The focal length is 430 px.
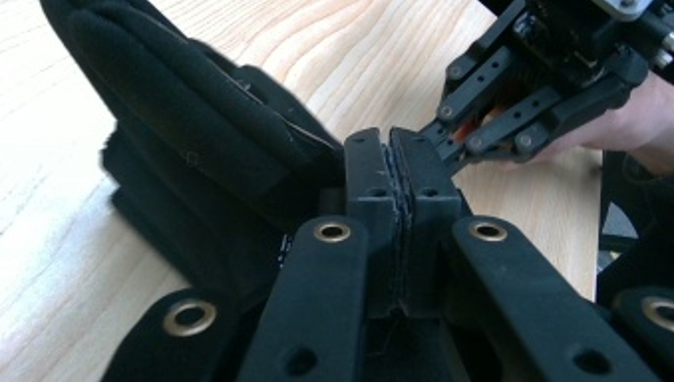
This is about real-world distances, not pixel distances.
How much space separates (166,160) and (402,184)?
7.7cm

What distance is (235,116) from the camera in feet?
0.361

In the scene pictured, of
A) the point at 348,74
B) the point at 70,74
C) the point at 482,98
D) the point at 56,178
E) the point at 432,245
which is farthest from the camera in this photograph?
the point at 348,74

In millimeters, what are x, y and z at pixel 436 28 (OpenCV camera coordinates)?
(81, -132, 342)

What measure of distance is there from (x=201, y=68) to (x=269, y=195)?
36 millimetres

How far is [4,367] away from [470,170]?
0.780 ft

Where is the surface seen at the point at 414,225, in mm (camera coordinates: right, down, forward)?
(15, 7, 86)

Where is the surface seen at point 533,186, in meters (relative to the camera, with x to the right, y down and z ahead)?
(0.137, -0.003, 0.294)

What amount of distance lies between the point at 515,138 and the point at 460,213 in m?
0.123

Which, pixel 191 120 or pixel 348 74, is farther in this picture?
pixel 348 74

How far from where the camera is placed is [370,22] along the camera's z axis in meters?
0.302

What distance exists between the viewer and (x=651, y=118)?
0.752 feet

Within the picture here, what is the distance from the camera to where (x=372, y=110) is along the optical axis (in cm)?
25.5

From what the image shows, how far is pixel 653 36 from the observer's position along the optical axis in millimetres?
170

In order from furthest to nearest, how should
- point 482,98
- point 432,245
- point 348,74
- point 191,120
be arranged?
1. point 348,74
2. point 482,98
3. point 191,120
4. point 432,245

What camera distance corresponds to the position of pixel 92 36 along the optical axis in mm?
104

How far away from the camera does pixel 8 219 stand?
147mm

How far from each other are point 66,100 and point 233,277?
0.346 ft

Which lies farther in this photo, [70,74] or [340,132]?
[340,132]

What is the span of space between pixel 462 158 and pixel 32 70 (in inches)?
7.30

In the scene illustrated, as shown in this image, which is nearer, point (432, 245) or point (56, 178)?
point (432, 245)

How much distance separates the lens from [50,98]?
17.2 cm

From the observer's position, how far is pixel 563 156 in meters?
0.334
